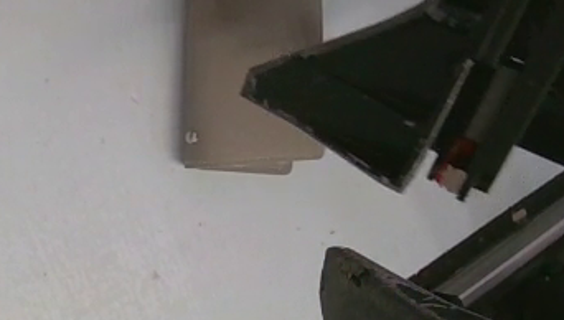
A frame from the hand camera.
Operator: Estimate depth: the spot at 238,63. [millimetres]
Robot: I'd say 369 mm.
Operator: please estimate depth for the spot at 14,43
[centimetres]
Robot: The depth is 31.0 cm.
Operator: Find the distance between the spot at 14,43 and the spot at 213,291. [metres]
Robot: Looks like 0.169 m.
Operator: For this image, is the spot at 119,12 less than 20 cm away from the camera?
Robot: no
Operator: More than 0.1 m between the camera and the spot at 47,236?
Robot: yes
